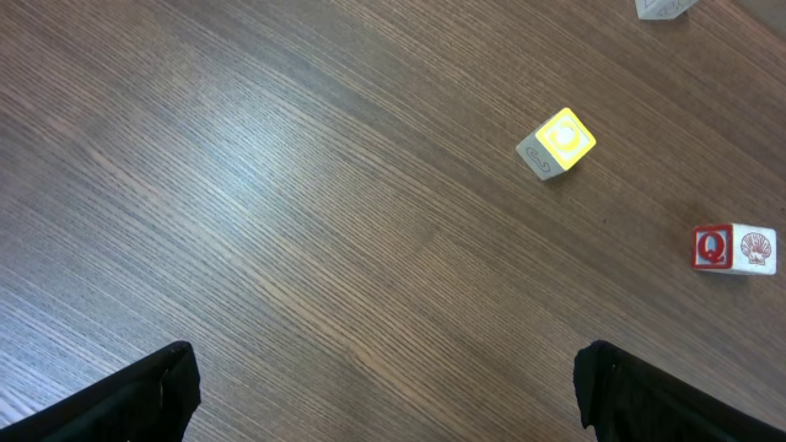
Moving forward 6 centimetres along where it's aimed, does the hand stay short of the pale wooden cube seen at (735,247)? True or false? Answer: True
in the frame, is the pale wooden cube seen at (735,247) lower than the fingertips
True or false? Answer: False.
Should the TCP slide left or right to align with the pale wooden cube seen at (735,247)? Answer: Easy: right.
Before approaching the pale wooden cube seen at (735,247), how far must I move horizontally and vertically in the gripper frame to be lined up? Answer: The gripper should go 21.5 centimetres to the right and 5.2 centimetres down.
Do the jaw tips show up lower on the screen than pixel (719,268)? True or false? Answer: True.
